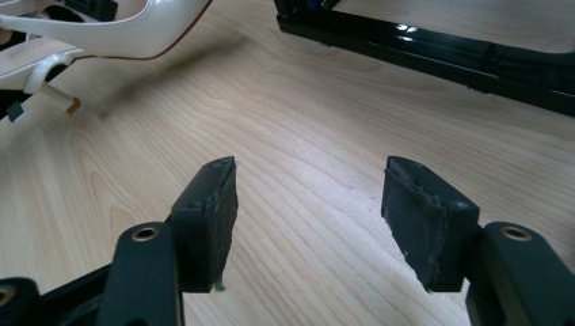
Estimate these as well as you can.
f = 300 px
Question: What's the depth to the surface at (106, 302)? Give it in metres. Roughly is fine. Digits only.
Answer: 0.05

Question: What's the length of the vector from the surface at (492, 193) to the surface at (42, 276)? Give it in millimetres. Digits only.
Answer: 315

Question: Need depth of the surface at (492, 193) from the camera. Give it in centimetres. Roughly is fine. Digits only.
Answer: 15

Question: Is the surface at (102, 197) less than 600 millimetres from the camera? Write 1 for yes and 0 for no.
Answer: 1

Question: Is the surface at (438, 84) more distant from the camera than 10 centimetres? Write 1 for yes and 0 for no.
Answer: 1

